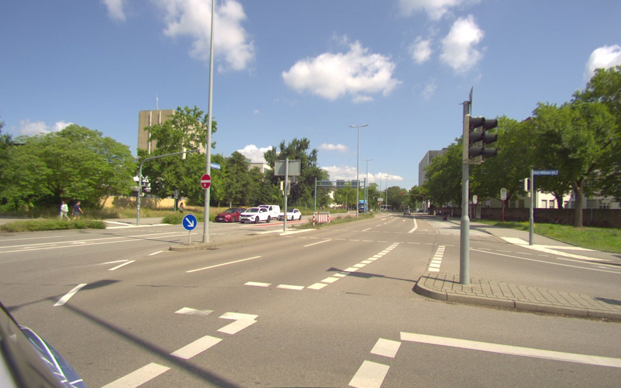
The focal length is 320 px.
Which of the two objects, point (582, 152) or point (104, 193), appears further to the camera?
point (104, 193)

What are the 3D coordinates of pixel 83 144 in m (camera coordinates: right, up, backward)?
(-18.76, 3.97, -27.21)

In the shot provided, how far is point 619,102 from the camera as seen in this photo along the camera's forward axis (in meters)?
35.4

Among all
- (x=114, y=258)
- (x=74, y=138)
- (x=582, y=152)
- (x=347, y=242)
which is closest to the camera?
(x=114, y=258)

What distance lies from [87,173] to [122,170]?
286 cm

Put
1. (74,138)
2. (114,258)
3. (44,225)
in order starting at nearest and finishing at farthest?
1. (114,258)
2. (44,225)
3. (74,138)

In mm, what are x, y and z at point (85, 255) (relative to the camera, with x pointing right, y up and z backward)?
(-6532, -1799, -9580)

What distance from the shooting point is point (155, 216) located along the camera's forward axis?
34.8 meters

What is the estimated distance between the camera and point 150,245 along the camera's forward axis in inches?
509

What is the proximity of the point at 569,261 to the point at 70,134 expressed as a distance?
115 ft

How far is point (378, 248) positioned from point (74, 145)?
26148 millimetres

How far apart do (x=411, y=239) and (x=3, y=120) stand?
2242 cm

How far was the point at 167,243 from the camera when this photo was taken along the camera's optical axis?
12945 millimetres

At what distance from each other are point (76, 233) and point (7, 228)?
3671 millimetres

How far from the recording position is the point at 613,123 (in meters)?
25.8

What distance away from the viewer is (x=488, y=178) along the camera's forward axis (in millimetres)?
51700

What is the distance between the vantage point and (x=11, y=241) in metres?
13.6

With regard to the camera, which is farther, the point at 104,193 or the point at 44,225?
the point at 104,193

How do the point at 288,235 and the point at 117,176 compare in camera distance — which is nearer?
the point at 288,235

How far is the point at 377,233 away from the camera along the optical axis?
777 inches

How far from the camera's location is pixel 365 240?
1509 centimetres

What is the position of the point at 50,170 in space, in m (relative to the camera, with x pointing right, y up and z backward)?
(-19.87, 1.71, -25.11)

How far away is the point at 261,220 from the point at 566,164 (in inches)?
1030
